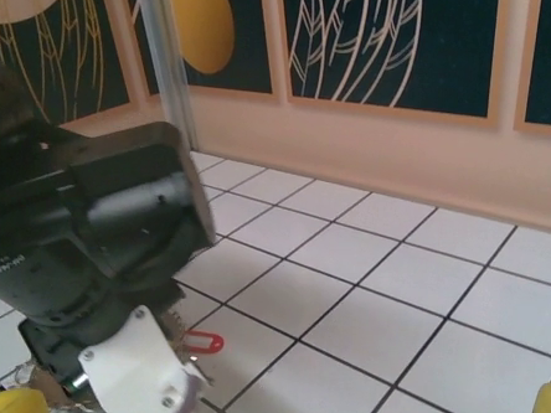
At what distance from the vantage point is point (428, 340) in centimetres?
43.0

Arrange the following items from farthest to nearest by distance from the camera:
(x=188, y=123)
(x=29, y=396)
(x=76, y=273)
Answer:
(x=188, y=123) → (x=76, y=273) → (x=29, y=396)

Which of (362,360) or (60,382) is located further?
(362,360)

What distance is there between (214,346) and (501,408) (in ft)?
0.814

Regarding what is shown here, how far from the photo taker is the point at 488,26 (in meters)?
0.560

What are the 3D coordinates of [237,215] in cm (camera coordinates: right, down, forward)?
(-5.3, 1.3, 68.8)

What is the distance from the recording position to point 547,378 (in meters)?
0.376

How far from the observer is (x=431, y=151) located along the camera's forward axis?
66.5 centimetres

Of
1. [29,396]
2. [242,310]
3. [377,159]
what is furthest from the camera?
[377,159]

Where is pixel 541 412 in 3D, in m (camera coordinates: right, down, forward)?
(0.049, 0.038, 0.087)

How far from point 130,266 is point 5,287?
65 millimetres

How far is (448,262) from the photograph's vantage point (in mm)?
530

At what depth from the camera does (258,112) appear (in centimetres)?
85.3

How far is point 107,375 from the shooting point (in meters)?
0.292

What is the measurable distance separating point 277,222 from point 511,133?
309 mm

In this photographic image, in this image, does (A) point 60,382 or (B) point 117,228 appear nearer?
(B) point 117,228

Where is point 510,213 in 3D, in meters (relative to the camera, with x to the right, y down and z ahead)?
(0.299, 0.010, 0.619)

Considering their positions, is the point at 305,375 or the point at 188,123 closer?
the point at 305,375

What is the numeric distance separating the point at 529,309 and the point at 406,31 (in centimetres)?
36.9

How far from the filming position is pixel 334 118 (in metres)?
0.752

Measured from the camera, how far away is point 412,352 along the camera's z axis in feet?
1.373

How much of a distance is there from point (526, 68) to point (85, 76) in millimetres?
664

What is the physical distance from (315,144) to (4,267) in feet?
1.978
